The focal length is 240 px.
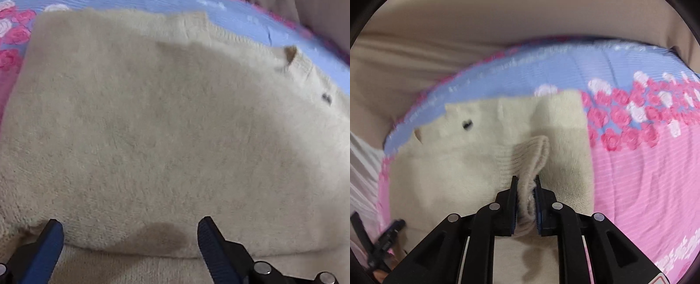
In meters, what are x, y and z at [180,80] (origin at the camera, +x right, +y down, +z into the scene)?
(0.005, -0.049, 0.189)

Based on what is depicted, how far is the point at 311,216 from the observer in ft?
0.566

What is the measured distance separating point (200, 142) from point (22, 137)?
115 mm

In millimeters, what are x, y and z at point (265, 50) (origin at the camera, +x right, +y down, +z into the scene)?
(122, -118, 284)

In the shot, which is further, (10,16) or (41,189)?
(10,16)

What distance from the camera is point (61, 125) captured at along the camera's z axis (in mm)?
134

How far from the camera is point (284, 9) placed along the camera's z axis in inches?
17.07

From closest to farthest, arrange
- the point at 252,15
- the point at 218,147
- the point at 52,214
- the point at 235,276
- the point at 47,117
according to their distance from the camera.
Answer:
the point at 235,276 → the point at 52,214 → the point at 47,117 → the point at 218,147 → the point at 252,15

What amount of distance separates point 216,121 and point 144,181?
75 millimetres

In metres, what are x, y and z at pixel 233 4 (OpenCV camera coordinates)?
(0.121, -0.259, 0.397)

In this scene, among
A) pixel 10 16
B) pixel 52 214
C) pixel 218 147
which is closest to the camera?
pixel 52 214

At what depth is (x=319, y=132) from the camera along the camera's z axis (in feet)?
0.765

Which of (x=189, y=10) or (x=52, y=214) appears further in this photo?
(x=189, y=10)

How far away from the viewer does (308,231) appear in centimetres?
16.5

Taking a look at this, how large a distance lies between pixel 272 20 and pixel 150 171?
1.444 feet

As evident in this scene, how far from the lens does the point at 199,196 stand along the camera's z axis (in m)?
0.146

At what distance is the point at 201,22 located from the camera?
270mm

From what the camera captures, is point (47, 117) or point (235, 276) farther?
point (47, 117)

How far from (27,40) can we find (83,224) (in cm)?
19.6

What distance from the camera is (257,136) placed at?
7.38 inches

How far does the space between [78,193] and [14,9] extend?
27.1 cm

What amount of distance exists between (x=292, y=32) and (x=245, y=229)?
438mm

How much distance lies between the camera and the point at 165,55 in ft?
0.662
